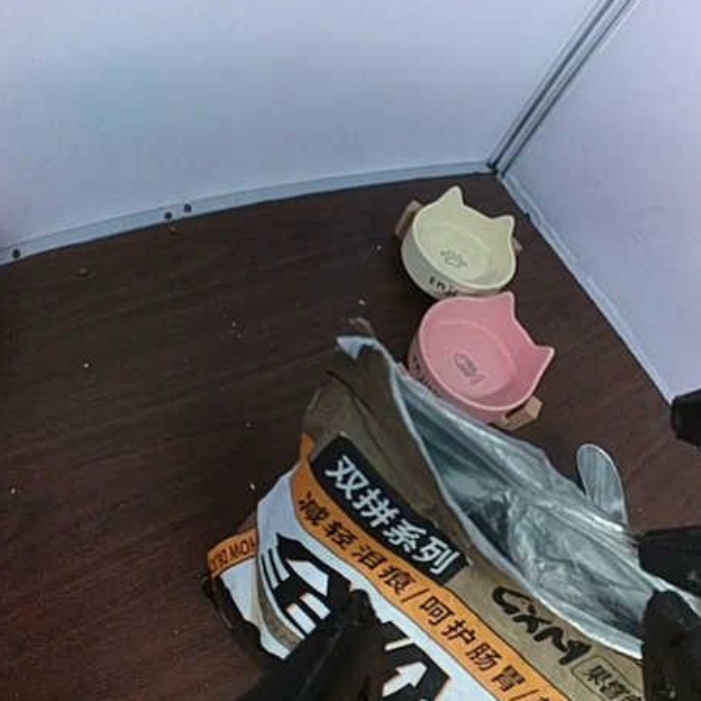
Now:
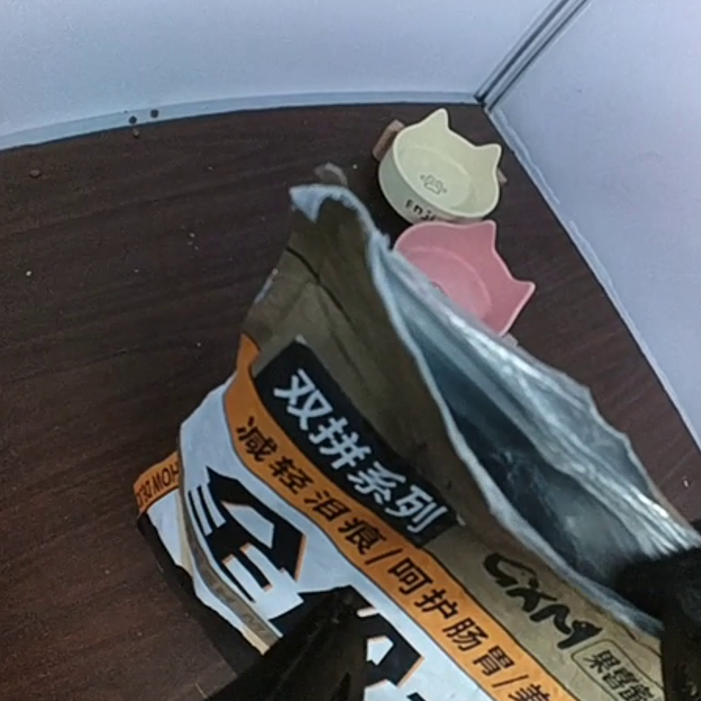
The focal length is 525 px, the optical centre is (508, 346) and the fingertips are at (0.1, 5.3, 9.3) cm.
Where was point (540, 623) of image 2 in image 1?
[542, 643]
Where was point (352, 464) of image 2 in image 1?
[385, 522]
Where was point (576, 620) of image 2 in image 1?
[570, 640]
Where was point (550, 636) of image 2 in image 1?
[551, 654]
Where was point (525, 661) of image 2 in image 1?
[534, 677]
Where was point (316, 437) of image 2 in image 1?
[358, 504]
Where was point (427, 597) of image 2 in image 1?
[450, 627]
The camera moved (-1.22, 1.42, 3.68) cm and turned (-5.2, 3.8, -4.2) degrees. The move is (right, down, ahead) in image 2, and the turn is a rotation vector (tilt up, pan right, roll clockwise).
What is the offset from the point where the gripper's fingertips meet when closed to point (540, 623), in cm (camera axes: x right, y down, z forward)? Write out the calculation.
In image 1: (542, 643)
Lens distortion: noticeable, but triangulation still works here
Corrected for the turn = (542, 643) rotated by (5.2, -3.8, 4.2) degrees = (487, 583)
Disparity in x = 487 - 540 = -53 px
Pixels from centre = 487 - 508 = -21 px
Depth = (focal length * move right - pixels from centre * move ahead) / disparity = (525 * (-1.22) - (-21) * 3.68) / (-53) = (-640.5 - (-77.28)) / (-53) = -563.22 / (-53) = 10.6 cm
Right of the camera ~ 0.7 cm
Down from the camera ~ 6.2 cm
From the fingertips = (right, down, depth) - fingertips = (0.7, 6.2, 10.6) - (0.1, 5.3, 9.3) = (0.6, 0.9, 1.3) cm
Is that point where the fingertips would close? maybe
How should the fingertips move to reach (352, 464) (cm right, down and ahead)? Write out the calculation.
In image 1: (385, 522)
Lens distortion: too large to triangulate
Depth by eye ~ 10.4 cm
Right of the camera = (x - centre x) * depth / focal length = (352 - 508) * 10.4 / 525 = -3.1 cm
Down from the camera = (y - centre y) * depth / focal length = (464 - 346) * 10.4 / 525 = 2.3 cm
From the fingertips = (right, down, depth) - fingertips = (-3.1, 2.3, 10.4) - (0.1, 5.3, 9.3) = (-3.2, -3.0, 1.1) cm
Is that point where the fingertips would close? no
